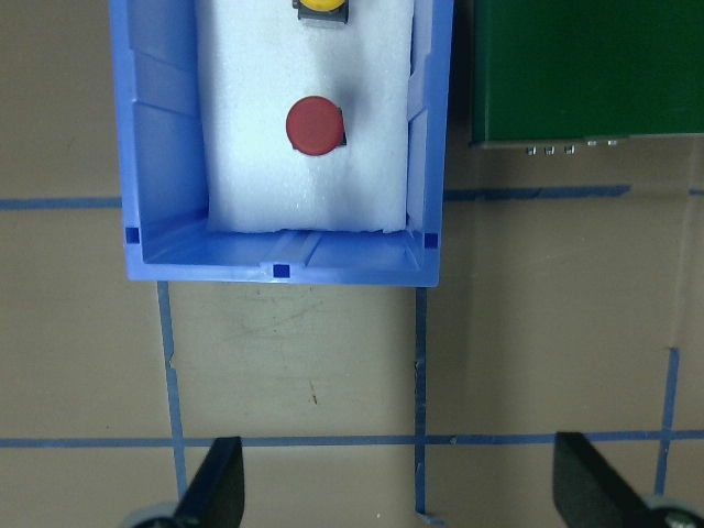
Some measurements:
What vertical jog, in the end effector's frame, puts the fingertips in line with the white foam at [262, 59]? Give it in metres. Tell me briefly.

Move the gripper 0.190 meters up.

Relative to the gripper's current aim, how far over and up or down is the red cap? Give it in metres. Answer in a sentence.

To aim the arm at the red cap, jog it 0.041 meters to the left and 0.131 meters up.

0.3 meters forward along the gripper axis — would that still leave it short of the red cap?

No.

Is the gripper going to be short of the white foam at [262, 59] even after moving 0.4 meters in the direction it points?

No.

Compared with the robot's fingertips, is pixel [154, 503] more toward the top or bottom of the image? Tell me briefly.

Pixel [154, 503] is closer to the bottom edge than the robot's fingertips.

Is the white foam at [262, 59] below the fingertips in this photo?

No.

